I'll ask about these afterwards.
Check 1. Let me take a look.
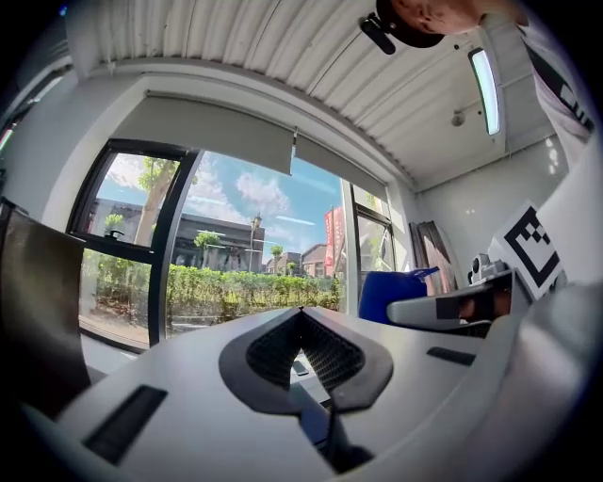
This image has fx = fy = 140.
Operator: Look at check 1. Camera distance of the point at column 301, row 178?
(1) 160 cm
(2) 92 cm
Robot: 1
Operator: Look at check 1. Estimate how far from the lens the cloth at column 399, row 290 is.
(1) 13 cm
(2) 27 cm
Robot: 1
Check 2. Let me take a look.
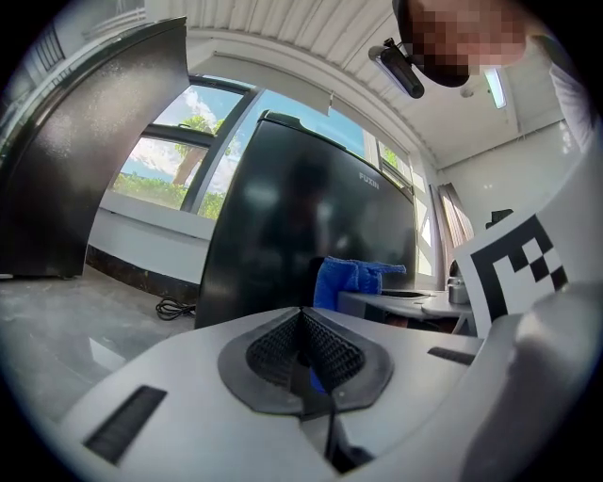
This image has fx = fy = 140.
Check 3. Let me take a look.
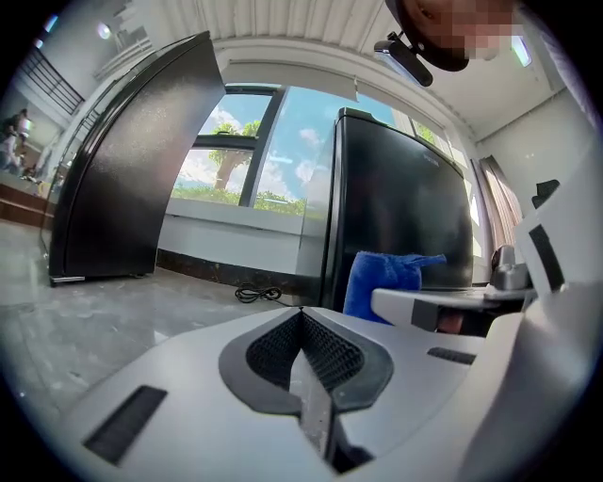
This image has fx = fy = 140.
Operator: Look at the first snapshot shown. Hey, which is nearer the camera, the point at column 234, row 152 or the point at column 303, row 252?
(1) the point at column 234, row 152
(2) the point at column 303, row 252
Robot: 1
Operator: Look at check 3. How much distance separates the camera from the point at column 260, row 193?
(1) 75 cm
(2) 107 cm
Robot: 2
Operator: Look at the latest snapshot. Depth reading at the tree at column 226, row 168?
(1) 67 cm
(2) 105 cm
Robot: 2
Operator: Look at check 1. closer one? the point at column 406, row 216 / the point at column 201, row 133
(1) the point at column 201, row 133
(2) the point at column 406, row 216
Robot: 1
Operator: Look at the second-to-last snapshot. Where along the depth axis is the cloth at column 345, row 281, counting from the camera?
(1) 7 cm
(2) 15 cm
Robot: 2
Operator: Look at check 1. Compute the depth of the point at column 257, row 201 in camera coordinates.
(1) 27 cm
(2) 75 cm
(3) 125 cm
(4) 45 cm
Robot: 3
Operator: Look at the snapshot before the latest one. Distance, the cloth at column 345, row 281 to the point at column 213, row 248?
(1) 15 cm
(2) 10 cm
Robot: 1
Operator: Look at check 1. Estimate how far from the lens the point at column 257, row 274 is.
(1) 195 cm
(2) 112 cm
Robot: 2
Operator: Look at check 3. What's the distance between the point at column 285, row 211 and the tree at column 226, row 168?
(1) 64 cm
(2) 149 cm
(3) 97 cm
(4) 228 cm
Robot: 1
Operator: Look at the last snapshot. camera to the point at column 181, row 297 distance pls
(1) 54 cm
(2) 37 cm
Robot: 2
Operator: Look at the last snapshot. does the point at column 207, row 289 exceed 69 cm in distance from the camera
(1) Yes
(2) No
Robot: 2
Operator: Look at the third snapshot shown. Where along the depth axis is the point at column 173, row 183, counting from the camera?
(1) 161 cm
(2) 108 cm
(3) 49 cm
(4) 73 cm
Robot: 3
